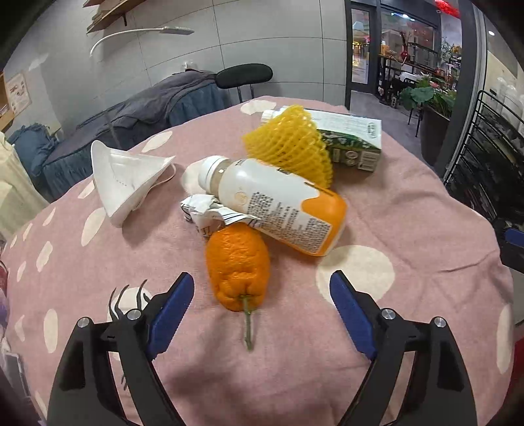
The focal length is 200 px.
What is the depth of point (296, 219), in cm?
15.1
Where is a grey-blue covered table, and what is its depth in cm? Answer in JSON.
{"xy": [138, 118], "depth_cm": 55.6}
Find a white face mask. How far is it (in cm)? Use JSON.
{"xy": [128, 180], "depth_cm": 22.0}
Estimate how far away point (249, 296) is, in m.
0.131
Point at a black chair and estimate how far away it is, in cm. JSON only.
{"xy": [244, 77], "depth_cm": 90.2}
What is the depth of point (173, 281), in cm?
15.0
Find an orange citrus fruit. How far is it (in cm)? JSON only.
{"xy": [237, 265], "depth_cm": 12.9}
